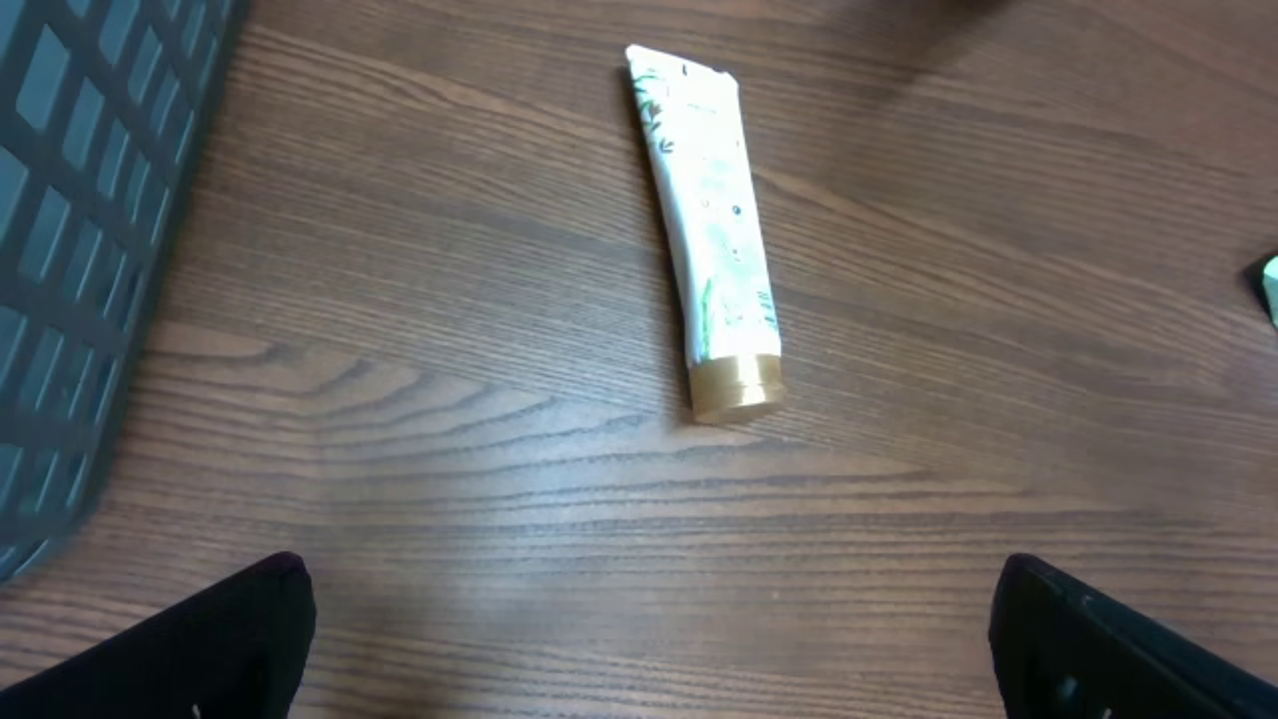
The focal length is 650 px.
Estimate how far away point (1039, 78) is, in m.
0.47
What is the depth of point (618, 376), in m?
0.34
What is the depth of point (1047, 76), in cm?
47.5
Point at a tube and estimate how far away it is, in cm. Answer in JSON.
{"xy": [685, 92], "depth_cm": 35.7}
